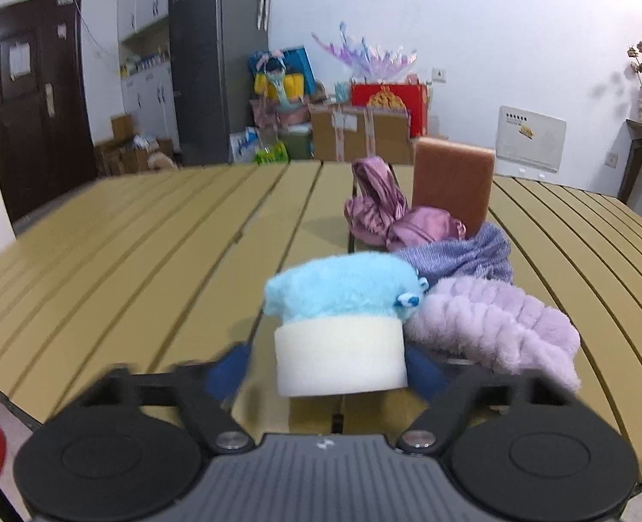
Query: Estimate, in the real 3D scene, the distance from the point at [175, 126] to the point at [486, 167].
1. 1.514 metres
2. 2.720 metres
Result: 2.
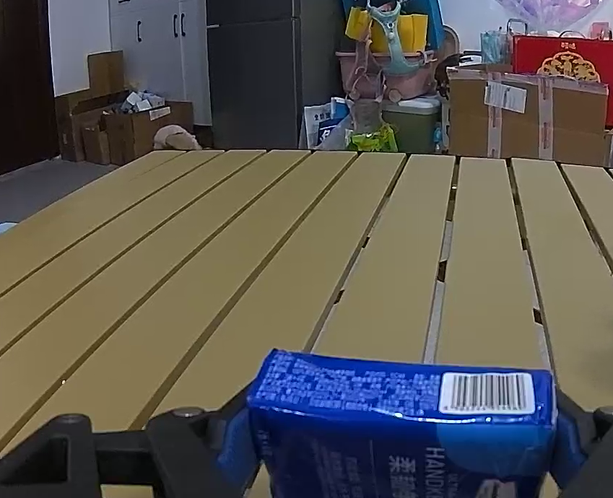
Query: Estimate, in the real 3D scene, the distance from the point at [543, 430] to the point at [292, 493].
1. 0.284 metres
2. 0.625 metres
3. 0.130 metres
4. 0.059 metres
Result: 4.
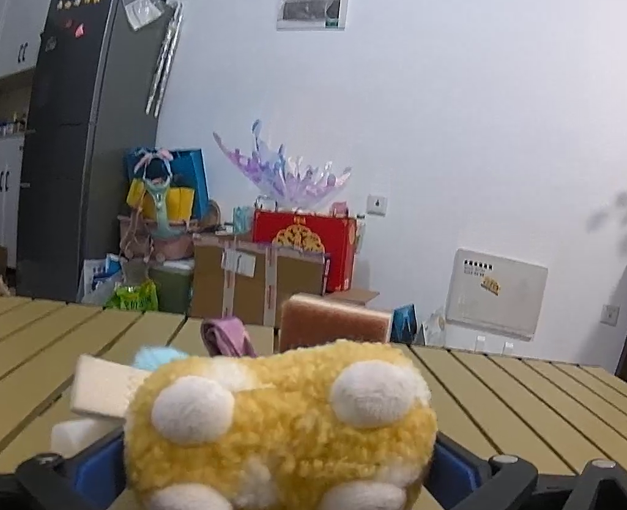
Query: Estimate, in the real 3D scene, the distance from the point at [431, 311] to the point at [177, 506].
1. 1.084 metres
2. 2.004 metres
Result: 2.
